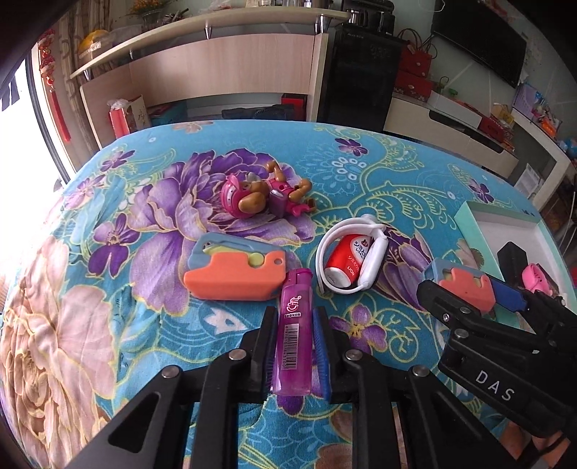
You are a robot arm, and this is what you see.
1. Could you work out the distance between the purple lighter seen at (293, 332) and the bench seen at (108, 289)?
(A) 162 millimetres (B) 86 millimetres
(A)
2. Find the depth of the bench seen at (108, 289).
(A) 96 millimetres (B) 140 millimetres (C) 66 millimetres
(B)
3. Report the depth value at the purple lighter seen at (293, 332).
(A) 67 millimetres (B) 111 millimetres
(B)
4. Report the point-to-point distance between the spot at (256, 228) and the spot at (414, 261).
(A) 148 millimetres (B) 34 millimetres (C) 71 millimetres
(A)
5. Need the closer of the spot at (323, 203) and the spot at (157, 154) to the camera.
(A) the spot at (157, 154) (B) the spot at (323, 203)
(B)
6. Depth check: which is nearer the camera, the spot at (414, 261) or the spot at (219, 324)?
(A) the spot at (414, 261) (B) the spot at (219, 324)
(B)
